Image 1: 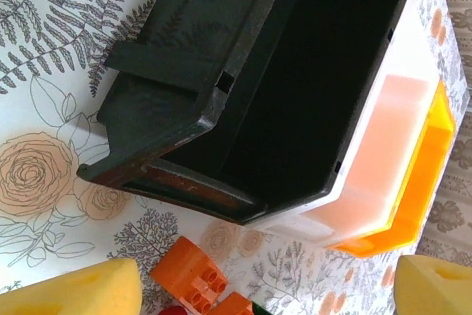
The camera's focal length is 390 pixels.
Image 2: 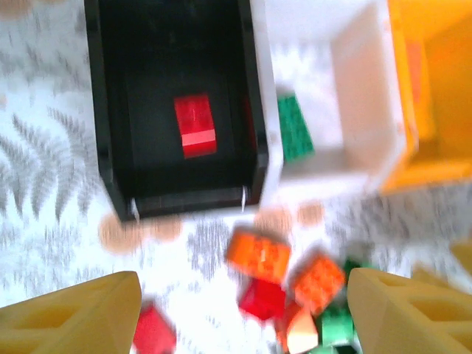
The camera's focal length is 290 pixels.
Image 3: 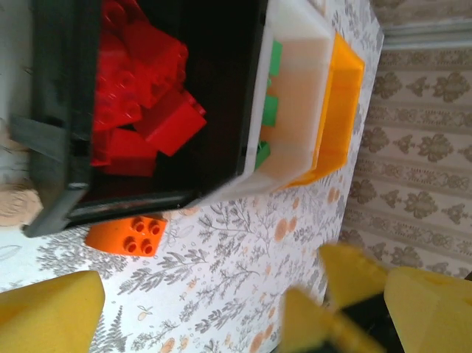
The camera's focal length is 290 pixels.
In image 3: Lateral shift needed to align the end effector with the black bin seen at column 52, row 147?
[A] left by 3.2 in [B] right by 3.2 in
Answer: A
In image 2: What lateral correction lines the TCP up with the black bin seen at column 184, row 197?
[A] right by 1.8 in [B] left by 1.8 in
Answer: B
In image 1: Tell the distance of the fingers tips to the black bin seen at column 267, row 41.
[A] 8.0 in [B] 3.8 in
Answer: A
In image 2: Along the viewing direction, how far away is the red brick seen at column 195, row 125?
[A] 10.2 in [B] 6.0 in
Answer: A
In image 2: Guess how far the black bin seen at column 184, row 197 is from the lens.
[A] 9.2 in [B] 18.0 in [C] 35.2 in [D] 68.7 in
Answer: A
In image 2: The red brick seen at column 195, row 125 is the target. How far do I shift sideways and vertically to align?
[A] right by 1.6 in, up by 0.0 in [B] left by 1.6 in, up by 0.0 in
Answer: B
